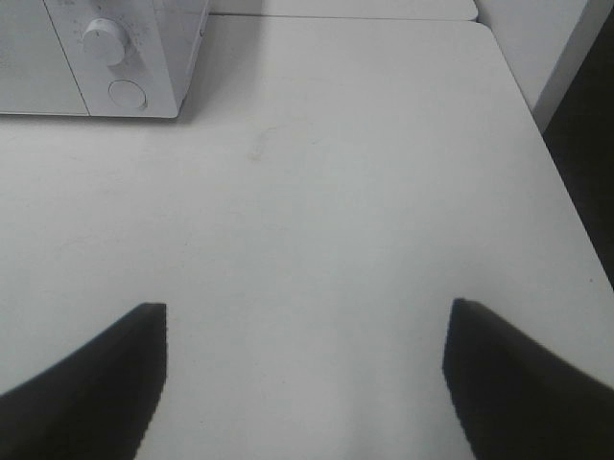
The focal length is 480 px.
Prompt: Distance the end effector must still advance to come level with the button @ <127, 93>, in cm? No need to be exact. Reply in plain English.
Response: The button @ <127, 93> lies ahead of the gripper tips, along the gripper axis, by 40cm.

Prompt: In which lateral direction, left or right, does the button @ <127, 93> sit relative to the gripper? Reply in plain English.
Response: In this image, the button @ <127, 93> sits on the gripper's left.

